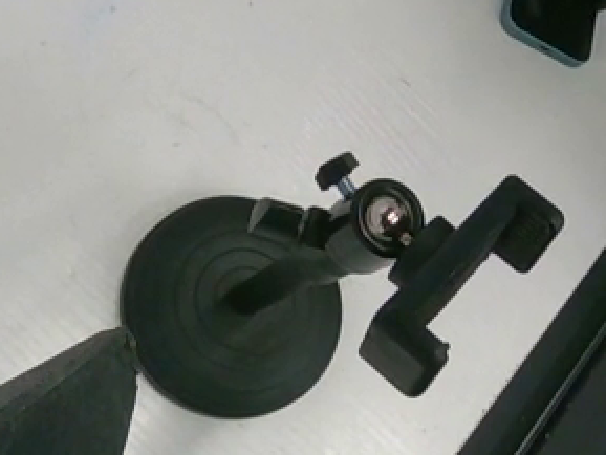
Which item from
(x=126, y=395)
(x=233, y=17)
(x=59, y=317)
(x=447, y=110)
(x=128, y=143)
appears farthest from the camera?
(x=447, y=110)

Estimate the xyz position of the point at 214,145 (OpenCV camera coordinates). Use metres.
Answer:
(-0.045, -0.043, 0.442)

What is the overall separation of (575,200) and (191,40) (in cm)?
26.0

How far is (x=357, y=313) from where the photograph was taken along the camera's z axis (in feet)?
1.461

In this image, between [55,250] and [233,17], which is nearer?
[55,250]

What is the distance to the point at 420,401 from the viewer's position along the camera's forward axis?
445mm

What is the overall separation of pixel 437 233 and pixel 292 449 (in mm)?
201

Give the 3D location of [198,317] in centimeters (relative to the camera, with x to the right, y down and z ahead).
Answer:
(-4.9, 4.3, 40.0)

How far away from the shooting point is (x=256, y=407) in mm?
401

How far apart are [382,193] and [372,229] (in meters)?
0.013

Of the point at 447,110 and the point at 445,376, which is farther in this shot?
the point at 447,110

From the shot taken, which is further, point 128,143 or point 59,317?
point 128,143

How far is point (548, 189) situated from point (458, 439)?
0.174 metres

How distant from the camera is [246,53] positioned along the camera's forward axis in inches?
18.27

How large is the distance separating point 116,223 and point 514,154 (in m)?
0.252

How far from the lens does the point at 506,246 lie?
0.266 metres

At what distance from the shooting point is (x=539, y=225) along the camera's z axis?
0.261m

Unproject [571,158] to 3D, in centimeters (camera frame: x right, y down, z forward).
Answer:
(17.8, -4.6, 53.2)

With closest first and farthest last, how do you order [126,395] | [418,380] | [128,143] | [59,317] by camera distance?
1. [126,395]
2. [418,380]
3. [59,317]
4. [128,143]

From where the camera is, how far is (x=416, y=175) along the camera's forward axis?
48.3 cm

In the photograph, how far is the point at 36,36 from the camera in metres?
0.423

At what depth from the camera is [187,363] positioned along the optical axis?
393mm

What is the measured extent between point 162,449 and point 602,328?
0.932ft
